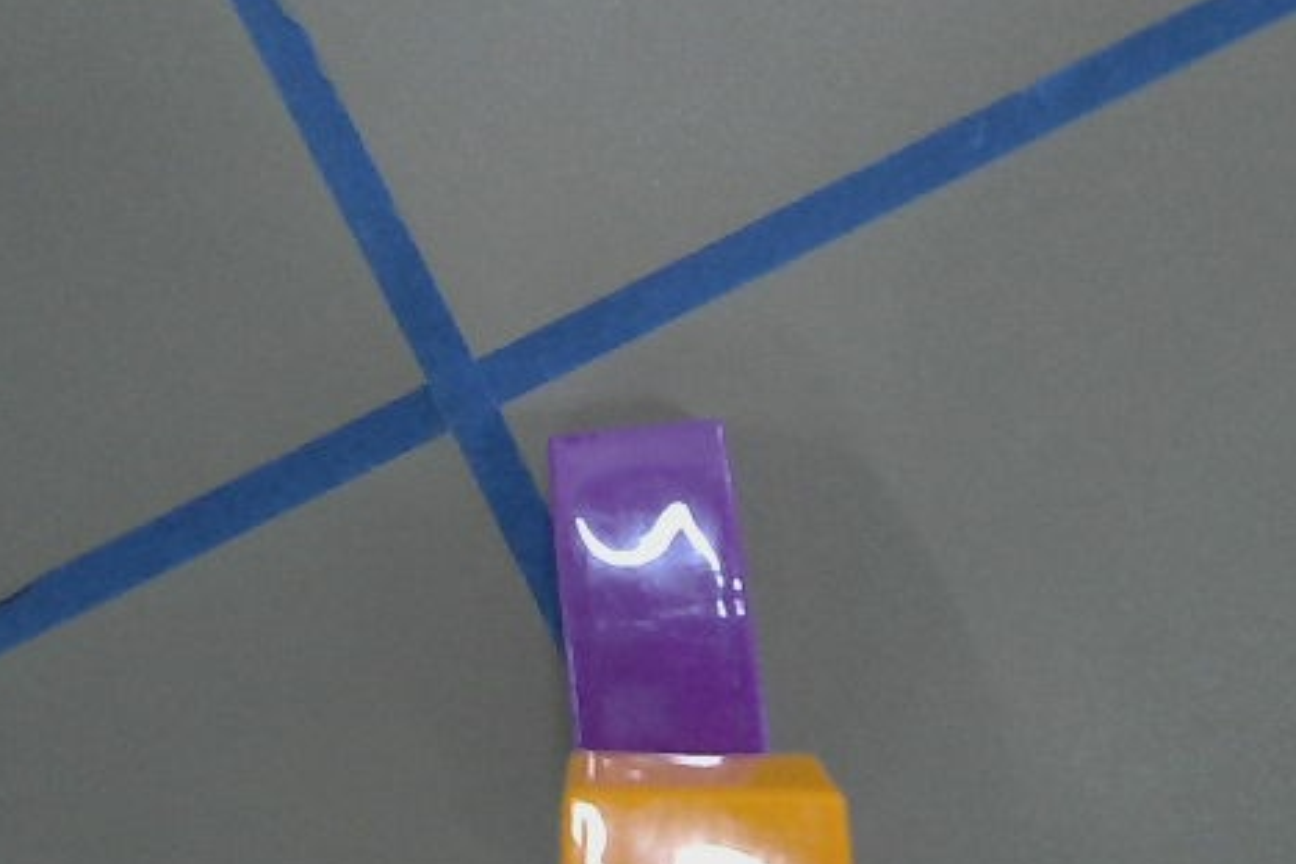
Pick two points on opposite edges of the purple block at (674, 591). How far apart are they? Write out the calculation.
Real size ≈ 3.0 cm
Edges: (563, 605), (745, 583)
Size in pixels = √((745 − 563)² + (605 − 583)²) = 183 px
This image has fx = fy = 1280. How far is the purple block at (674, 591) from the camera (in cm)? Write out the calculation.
Distance from the camera = focal length × real size / size in pixels = 1280 × 3.0 / 183 = 21.0 cm
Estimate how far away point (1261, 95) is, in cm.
24.2
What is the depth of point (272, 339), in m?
0.245
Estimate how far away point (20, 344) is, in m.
0.246
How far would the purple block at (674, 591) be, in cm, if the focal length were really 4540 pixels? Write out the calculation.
Distance from the camera = focal length × real size / size in pixels = 4540 × 3.0 / 183 = 74.4 cm
